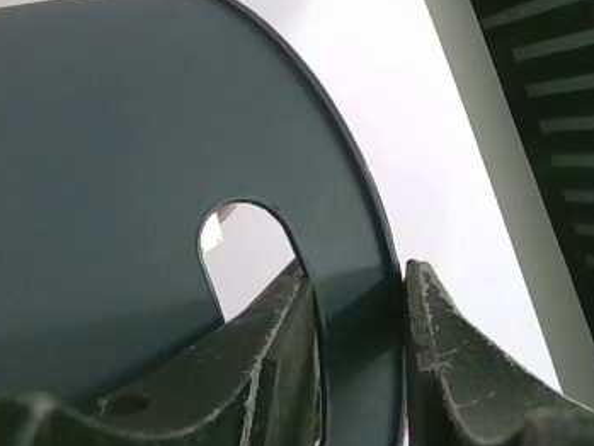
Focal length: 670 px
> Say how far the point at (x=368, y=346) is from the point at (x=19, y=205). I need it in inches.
2.6
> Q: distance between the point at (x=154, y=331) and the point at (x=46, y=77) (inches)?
1.9
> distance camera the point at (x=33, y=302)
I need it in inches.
4.6
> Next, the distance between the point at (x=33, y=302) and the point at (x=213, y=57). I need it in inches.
2.1
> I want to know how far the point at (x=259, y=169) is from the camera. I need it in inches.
5.1
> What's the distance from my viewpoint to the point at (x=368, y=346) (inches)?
5.1
